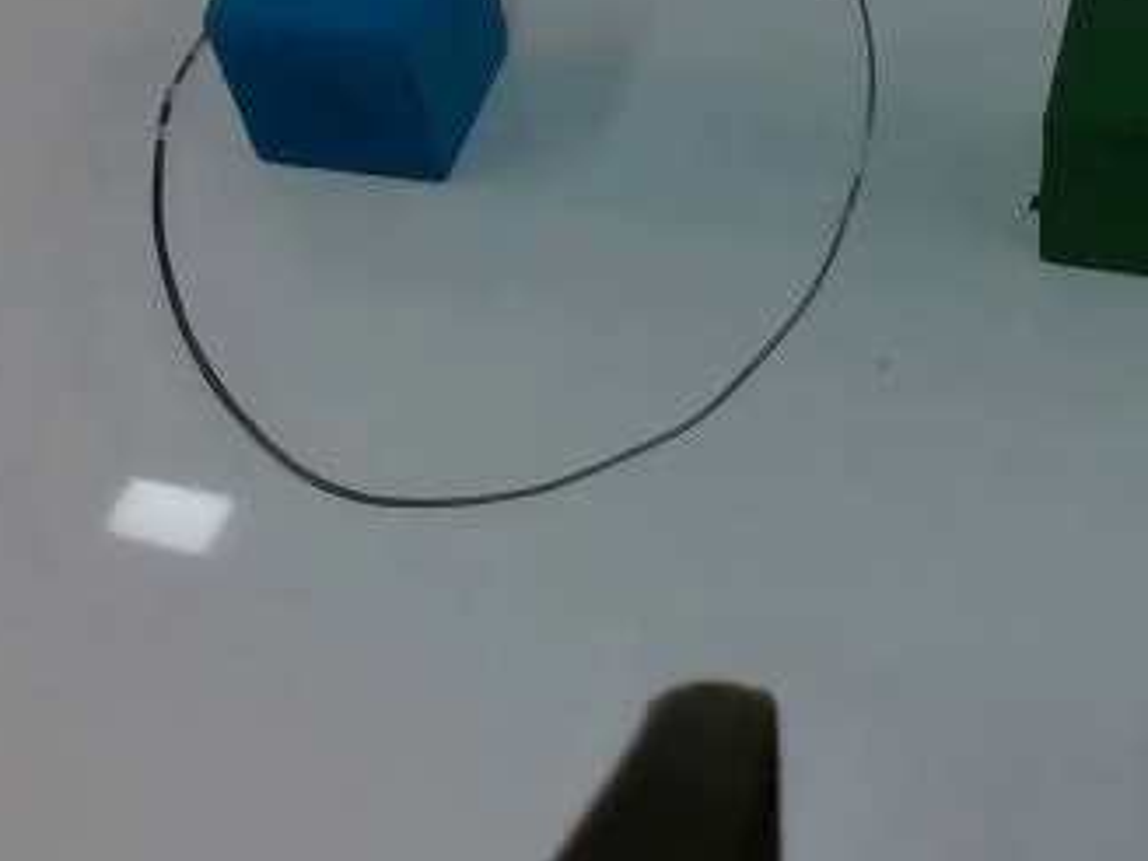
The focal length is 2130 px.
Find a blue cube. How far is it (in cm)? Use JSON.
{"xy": [355, 22], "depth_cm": 47.5}
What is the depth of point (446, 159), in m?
0.508
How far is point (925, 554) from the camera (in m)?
0.436
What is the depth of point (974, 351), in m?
0.469
